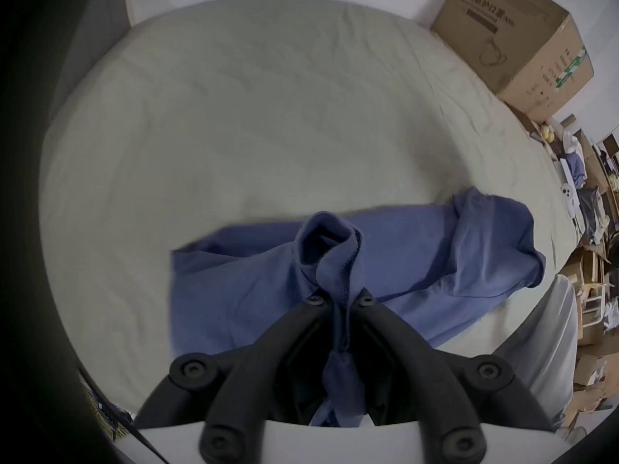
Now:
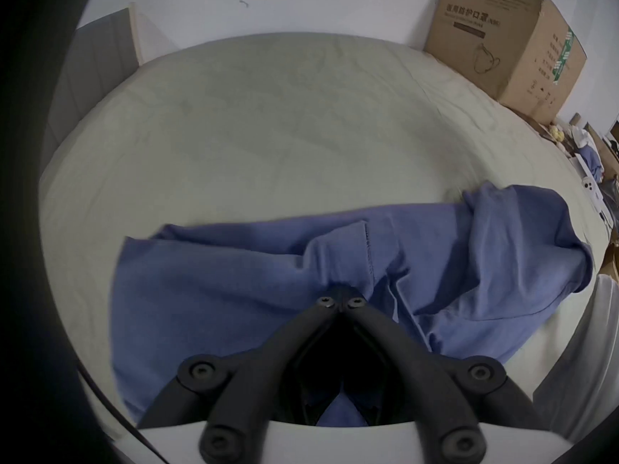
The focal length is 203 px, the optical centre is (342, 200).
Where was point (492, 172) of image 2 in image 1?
[479, 177]
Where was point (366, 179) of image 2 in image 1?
[377, 179]
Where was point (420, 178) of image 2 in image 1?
[419, 180]
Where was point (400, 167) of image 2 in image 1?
[404, 169]
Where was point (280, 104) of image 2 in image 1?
[297, 92]
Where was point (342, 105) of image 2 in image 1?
[356, 98]
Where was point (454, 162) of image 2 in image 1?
[448, 165]
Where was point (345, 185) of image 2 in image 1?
[360, 184]
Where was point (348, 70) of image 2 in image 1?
[360, 53]
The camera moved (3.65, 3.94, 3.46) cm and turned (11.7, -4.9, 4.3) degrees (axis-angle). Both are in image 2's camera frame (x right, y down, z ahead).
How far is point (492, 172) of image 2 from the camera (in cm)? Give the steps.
Match in image 1: (479, 177)
Lens distortion: too large to triangulate
Estimated depth ≈ 23.9 cm
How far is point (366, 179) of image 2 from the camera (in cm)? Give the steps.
Match in image 1: (377, 179)
Lens distortion: small
Without the rotation = (377, 179) rotated by (-11.7, 4.9, -4.3) degrees = (395, 217)
Disparity in y = 217 − 179 = 38 px
Pixels from centre = 217 − 200 = 17 px
Depth = (focal length × move down − pixels from centre × move ahead) ÷ disparity = (203 × 3.94 − 17 × 3.46) ÷ 38 = (799.82 − 58.82) ÷ 38 = 741 ÷ 38 = 19.5 cm
